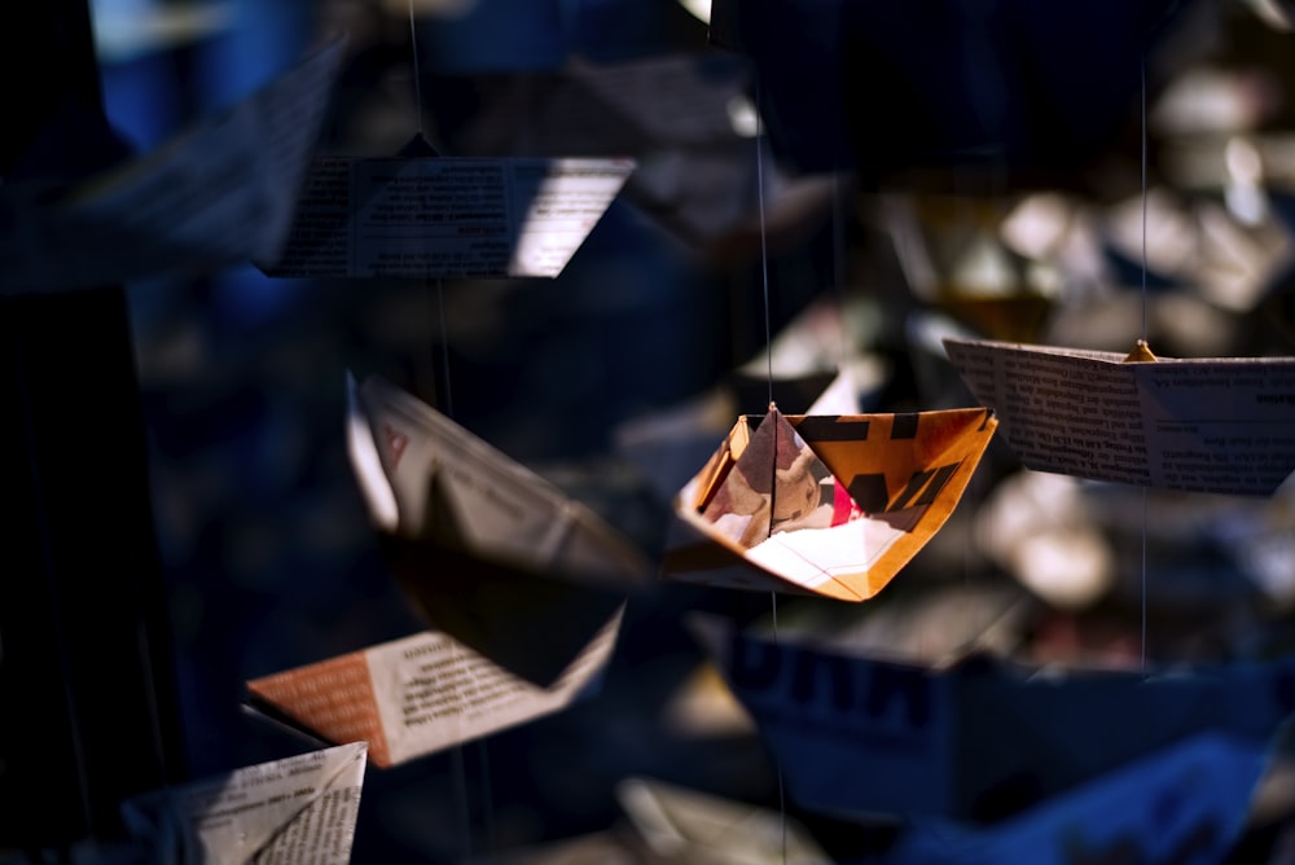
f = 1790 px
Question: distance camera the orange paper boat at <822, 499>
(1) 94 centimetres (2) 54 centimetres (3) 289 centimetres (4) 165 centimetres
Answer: 1

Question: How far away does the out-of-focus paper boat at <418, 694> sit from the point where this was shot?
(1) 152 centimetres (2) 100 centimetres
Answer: 2

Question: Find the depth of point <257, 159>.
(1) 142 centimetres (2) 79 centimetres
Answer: 2

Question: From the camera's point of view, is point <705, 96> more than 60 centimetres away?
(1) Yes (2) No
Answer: 1

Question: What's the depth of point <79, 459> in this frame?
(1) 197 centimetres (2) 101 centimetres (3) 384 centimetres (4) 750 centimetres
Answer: 2

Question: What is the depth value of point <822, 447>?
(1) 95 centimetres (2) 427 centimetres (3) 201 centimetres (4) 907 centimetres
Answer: 1

